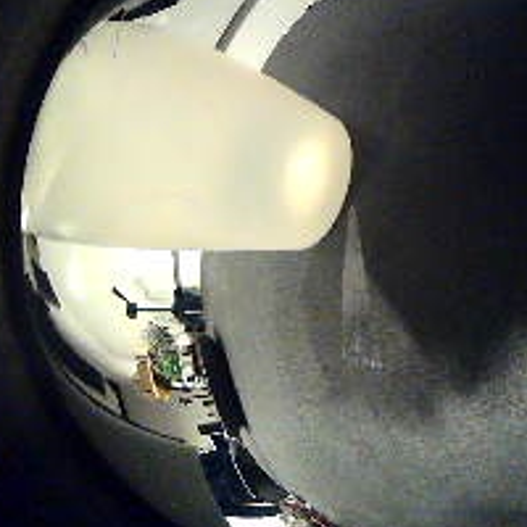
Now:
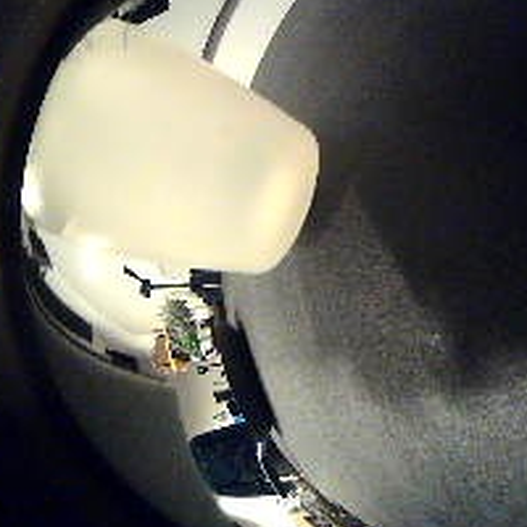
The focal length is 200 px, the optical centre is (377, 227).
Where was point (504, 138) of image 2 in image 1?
on the gripper
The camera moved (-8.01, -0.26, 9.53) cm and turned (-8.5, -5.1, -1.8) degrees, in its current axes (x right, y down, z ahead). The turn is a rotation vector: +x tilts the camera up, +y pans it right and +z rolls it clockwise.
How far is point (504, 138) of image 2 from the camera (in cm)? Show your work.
In image 1: it moves with the camera, so can't triangulate
Depth: about 3.6 cm
